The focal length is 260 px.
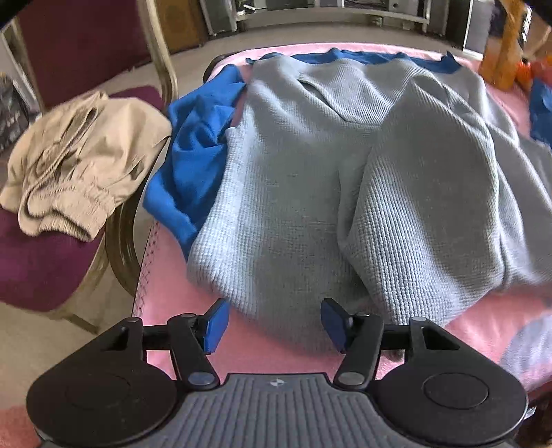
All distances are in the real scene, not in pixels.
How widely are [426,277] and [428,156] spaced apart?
0.320 feet

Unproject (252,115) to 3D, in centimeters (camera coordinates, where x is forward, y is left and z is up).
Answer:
(26.1, 3.0, 14.4)

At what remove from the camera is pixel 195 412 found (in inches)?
1.88

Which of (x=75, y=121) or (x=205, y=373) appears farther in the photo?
(x=75, y=121)

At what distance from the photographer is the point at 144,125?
23.8 cm

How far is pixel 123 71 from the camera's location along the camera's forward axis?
32.4 cm

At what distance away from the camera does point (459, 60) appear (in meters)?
0.36

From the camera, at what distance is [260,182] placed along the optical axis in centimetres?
21.7

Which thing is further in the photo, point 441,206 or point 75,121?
point 75,121

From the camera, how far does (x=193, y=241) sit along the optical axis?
0.596ft

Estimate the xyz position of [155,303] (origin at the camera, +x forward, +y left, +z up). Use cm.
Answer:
(18.8, 10.0, -4.7)

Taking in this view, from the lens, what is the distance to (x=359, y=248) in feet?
0.54

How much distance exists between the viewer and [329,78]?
29.8cm

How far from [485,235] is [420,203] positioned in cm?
5.7

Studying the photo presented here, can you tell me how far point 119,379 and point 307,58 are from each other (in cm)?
48.4

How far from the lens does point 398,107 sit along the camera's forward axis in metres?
0.19

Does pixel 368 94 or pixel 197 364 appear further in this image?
pixel 368 94

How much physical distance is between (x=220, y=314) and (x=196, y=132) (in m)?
0.20

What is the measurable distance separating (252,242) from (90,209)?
15.3 cm

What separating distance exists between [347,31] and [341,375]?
2.21 meters

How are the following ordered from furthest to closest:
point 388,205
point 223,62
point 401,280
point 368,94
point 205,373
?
point 223,62, point 368,94, point 388,205, point 401,280, point 205,373

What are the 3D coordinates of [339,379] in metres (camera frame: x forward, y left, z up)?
(0.061, -0.016, -0.036)

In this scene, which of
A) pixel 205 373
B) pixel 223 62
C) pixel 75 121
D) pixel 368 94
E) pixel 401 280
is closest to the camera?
pixel 205 373
